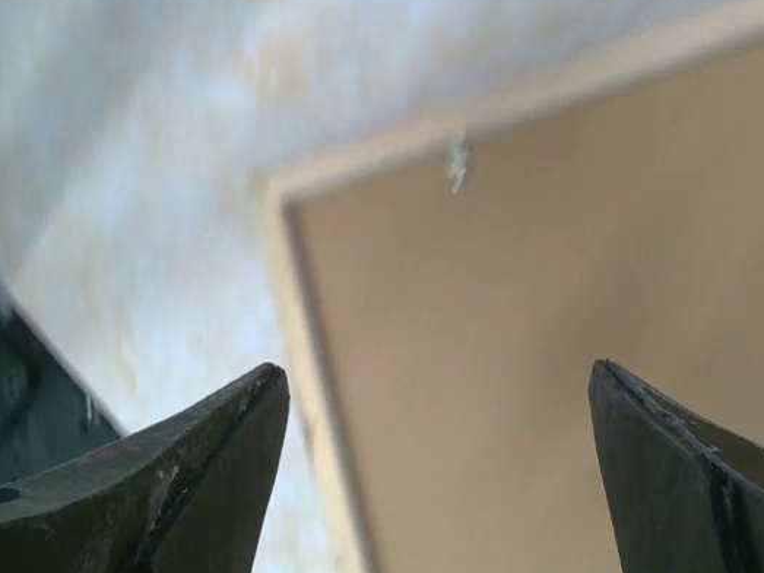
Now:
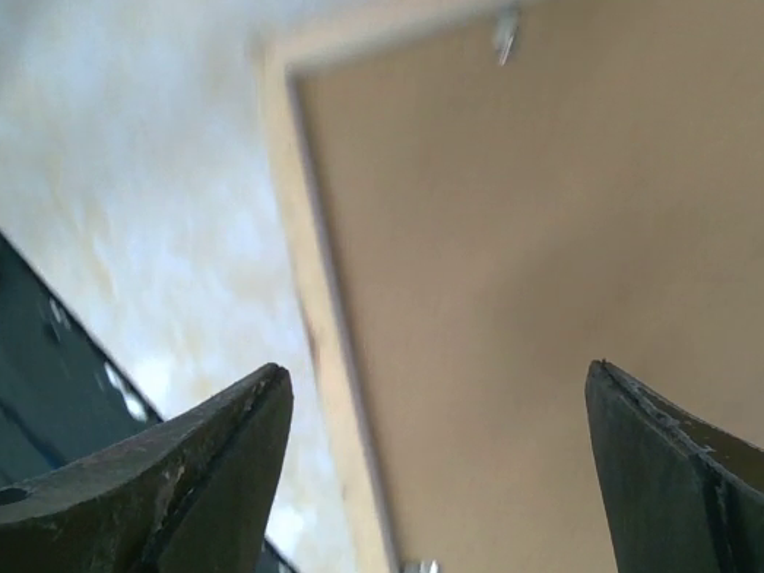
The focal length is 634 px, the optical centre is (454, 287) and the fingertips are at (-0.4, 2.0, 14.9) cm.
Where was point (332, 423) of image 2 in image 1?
[325, 501]
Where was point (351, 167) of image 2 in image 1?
[335, 277]
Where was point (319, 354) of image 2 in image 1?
[312, 439]
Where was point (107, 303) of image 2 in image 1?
[132, 399]
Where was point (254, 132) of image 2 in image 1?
[256, 251]
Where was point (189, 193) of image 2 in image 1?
[203, 302]
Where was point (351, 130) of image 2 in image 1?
[335, 247]
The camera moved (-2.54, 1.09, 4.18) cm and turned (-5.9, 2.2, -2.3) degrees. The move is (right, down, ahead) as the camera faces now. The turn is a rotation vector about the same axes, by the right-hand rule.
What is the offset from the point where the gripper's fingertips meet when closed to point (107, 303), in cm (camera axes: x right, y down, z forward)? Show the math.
Match in image 1: (132, 399)
Lens distortion: small
Without the rotation = (132, 399) rotated by (5.9, -2.2, 2.3) degrees = (102, 321)
Shift in y = 321 - 303 = 18 px
Pixels from centre = 321 - 287 = 34 px
Depth = (focal length * move down - pixels from centre * move ahead) / shift = (634 * 1.09 - 34 * 4.18) / 18 = (691.06 - 142.12) / 18 = 548.94 / 18 = 30.5 cm
Right of the camera ≈ -16.9 cm
Down from the camera ≈ 0.7 cm
Offset = (right, down, depth) - fingertips = (-16.9, 0.7, 30.5) - (-0.4, 2.0, 14.9) = (-16.5, -1.3, 15.6) cm
Between the fingers? no
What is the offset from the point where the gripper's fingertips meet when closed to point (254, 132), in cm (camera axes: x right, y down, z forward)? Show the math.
Match in image 1: (256, 251)
Lens distortion: small
Without the rotation = (256, 251) rotated by (5.9, -2.2, 2.3) degrees = (229, 175)
Shift in y = 175 - 132 = 43 px
Pixels from centre = 175 - 287 = -112 px
Depth = (focal length * move down - pixels from centre * move ahead) / shift = (634 * 1.09 - (-112) * 4.18) / 43 = (691.06 - (-468.16)) / 43 = 1159.22 / 43 = 27.0 cm
Right of the camera = (x - centre x) * depth / focal length = (254 - 454) * 27.0 / 634 = -8.5 cm
Down from the camera = (y - centre y) * depth / focal length = (132 - 287) * 27.0 / 634 = -6.6 cm
Offset = (right, down, depth) - fingertips = (-8.5, -6.6, 27.0) - (-0.4, 2.0, 14.9) = (-8.1, -8.6, 12.1) cm
Between the fingers? no
